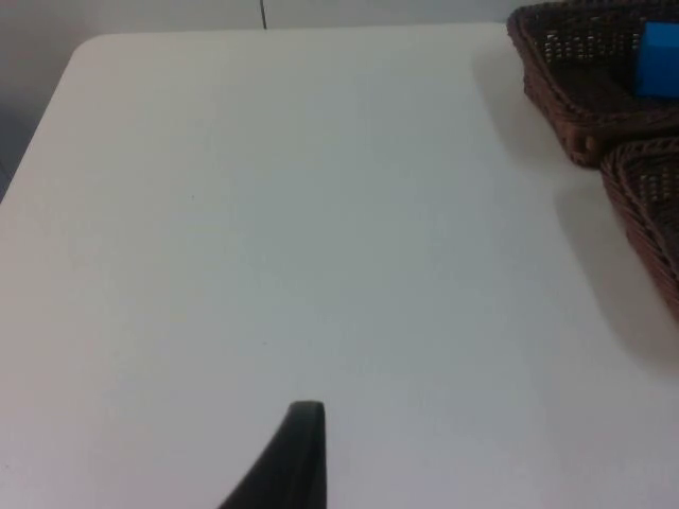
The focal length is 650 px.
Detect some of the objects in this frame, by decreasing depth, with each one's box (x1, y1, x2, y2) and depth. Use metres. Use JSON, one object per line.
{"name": "brown wicker basket", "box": [507, 0, 679, 166], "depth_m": 0.652}
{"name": "blue box", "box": [636, 22, 679, 98], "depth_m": 0.587}
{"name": "brown wicker basket", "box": [602, 138, 679, 319], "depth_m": 0.514}

